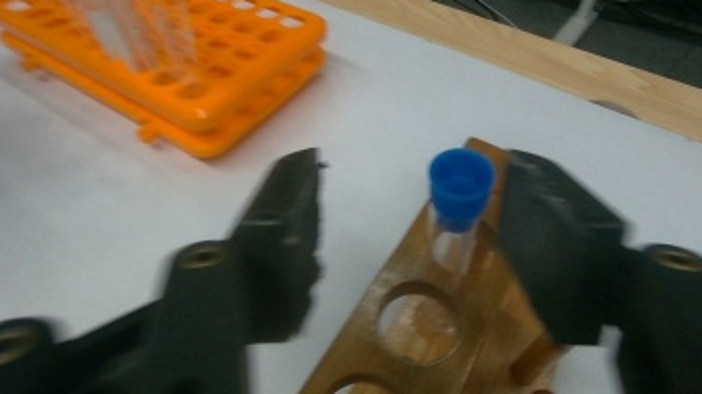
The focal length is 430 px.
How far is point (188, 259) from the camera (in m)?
0.068
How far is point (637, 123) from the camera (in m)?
0.296
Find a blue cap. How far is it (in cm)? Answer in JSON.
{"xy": [462, 174], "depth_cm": 10.7}
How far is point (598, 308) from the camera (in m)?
0.071
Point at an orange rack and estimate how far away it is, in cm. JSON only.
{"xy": [259, 36], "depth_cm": 28.2}
